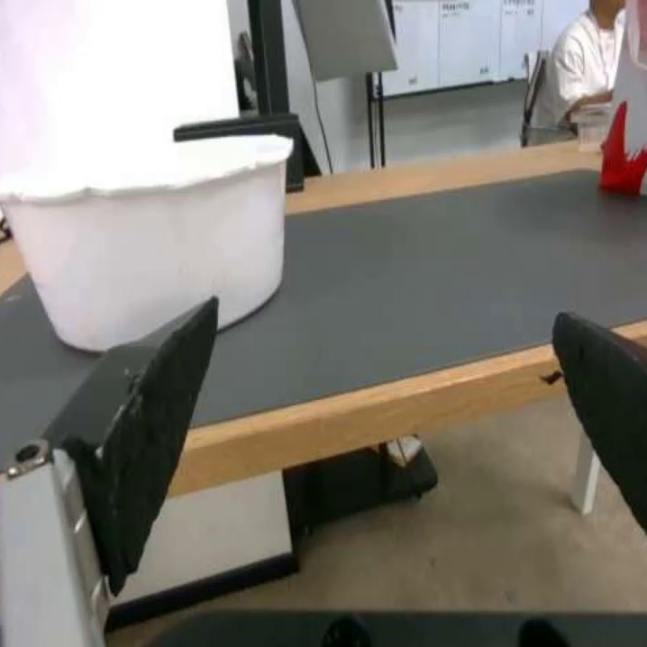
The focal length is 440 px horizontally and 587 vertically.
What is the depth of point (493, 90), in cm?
318.8
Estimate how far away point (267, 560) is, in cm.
112.5
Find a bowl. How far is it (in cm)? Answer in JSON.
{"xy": [148, 238], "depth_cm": 28.9}
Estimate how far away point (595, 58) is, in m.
2.115
